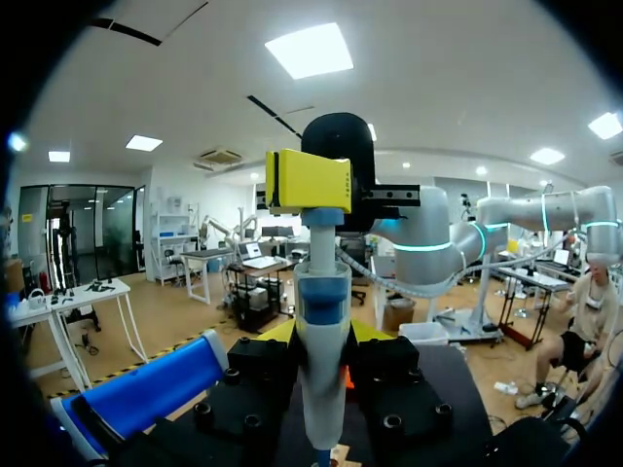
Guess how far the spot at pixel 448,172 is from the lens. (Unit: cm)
Roughly 408.4 centimetres
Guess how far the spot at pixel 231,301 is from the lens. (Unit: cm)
Roughly 264.5 centimetres
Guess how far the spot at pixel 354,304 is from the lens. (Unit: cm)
Roughly 300.9 centimetres
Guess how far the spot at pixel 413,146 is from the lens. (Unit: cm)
Roughly 316.4 centimetres
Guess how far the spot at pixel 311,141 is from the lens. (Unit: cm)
Roughly 17.3 centimetres
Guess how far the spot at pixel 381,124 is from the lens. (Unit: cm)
Roughly 249.2 centimetres
